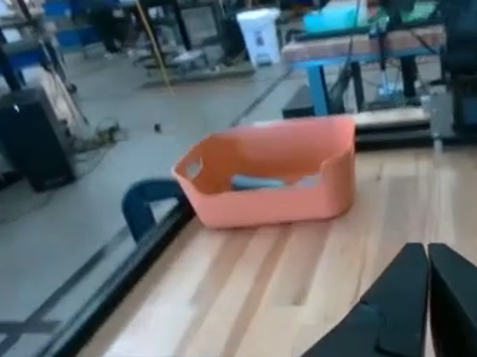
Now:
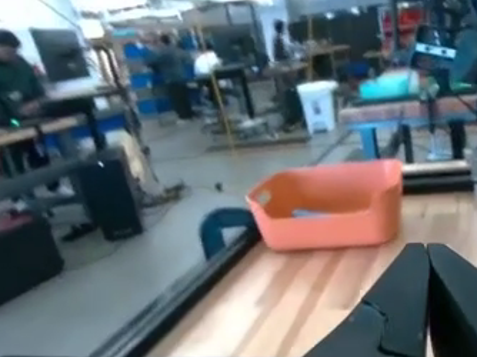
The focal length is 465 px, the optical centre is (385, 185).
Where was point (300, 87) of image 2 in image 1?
[240, 16]
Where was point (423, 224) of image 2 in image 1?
[379, 191]
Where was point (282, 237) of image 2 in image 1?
[218, 216]
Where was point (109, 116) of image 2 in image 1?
[21, 51]
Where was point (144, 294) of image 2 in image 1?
[85, 248]
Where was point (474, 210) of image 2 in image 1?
[435, 172]
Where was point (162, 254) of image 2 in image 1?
[100, 204]
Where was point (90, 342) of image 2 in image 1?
[27, 303]
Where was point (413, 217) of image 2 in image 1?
[367, 182]
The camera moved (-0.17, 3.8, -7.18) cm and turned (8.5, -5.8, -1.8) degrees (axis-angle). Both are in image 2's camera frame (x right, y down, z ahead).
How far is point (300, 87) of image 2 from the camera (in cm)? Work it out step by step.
Same point in image 1: (240, 16)
Lens distortion: small
With the camera's turn undone = (240, 16) rotated by (-8.5, 5.8, 1.8) degrees = (299, 90)
Parallax in y = 90 - 87 = 3 px, too small to triangulate
Depth ≈ 482.3 cm
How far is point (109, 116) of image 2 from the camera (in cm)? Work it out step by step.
Same point in image 1: (21, 51)
Lens distortion: too large to triangulate
Depth ≈ 410.0 cm
